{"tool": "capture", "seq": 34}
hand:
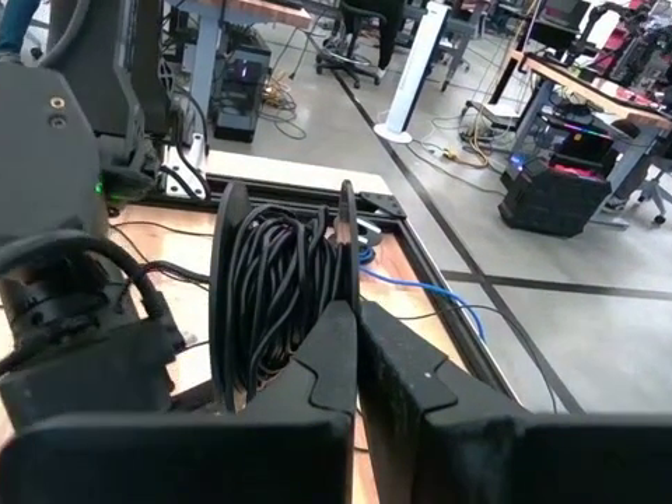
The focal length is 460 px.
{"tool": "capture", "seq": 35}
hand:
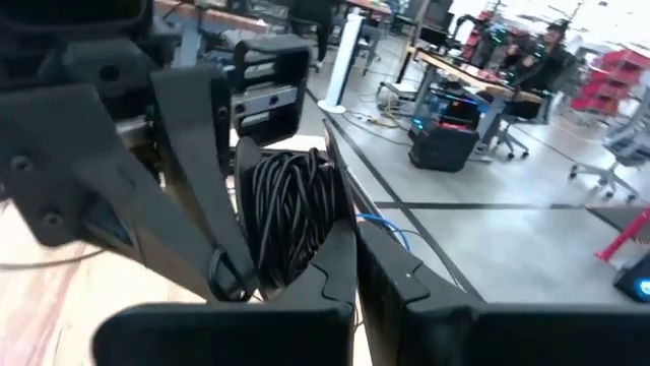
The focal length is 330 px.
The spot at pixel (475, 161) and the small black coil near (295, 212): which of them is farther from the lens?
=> the spot at pixel (475, 161)
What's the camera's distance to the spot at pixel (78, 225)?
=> 0.11 m
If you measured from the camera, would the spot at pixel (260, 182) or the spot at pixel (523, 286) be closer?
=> the spot at pixel (260, 182)
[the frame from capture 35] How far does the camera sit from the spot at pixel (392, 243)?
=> 0.08 m
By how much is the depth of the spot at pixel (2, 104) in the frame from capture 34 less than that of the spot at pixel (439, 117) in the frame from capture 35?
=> 2.75 m
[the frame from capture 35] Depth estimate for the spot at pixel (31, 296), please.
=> 0.32 m
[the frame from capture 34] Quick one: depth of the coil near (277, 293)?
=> 0.12 m
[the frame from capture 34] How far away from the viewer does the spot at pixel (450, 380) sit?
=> 0.07 m
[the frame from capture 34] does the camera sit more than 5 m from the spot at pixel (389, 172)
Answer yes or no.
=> no
